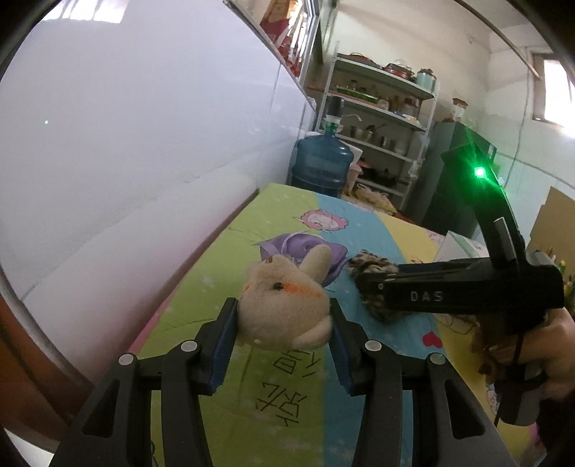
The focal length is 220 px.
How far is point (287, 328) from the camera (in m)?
0.09
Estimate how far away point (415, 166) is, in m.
1.65
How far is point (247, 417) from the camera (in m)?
0.10
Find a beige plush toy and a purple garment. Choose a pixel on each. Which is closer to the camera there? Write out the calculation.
Beige plush toy: pixel (280, 298), depth: about 10.0 cm
Purple garment: pixel (305, 252), depth: about 13.8 cm
Depths: 10.0 < 13.8
Closer to the camera: beige plush toy
